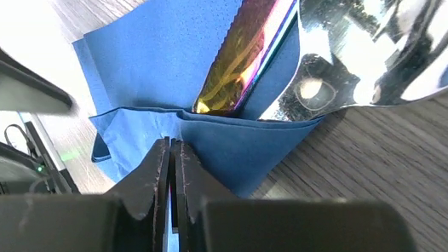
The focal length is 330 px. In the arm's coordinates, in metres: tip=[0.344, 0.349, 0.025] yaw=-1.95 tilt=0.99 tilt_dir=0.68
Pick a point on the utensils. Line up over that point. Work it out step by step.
Utensils: at (245, 53)
Going straight down, the gripper lands at: (176, 147)
Offset right in the image ≈ 0.031 m
Offset up in the image ≈ 0.050 m
Image right, in the arm's axes = (cos(yaw), sin(yaw)) = (cos(-1.95), sin(-1.95)) = (-0.370, -0.929)
Image up, in the arm's axes = (-sin(yaw), cos(yaw)) = (0.929, -0.370)
Move = offset right * image right + offset up * image up = 0.031 * (-0.370, -0.929) + 0.050 * (0.929, -0.370) = (0.035, -0.047) m
New position = tip + move = (0.344, 0.349) + (0.035, -0.047) = (0.379, 0.302) m
Length of the move = sqrt(0.035^2 + (-0.047)^2) = 0.059 m
Lined up to begin with (within 0.02 m)? 0.059 >= 0.02, so no
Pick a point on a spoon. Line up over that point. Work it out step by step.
Spoon: at (370, 7)
Going straight down, the gripper lands at: (176, 147)
Offset right in the image ≈ 0.068 m
Offset up in the image ≈ 0.071 m
Image right, in the arm's axes = (cos(yaw), sin(yaw)) = (cos(-1.95), sin(-1.95)) = (-0.370, -0.929)
Image up, in the arm's axes = (-sin(yaw), cos(yaw)) = (0.929, -0.370)
Move = offset right * image right + offset up * image up = 0.068 * (-0.370, -0.929) + 0.071 * (0.929, -0.370) = (0.041, -0.089) m
New position = tip + move = (0.344, 0.349) + (0.041, -0.089) = (0.385, 0.260) m
Length of the move = sqrt(0.041^2 + (-0.089)^2) = 0.098 m
Lined up to begin with (within 0.02 m)? 0.098 >= 0.02, so no
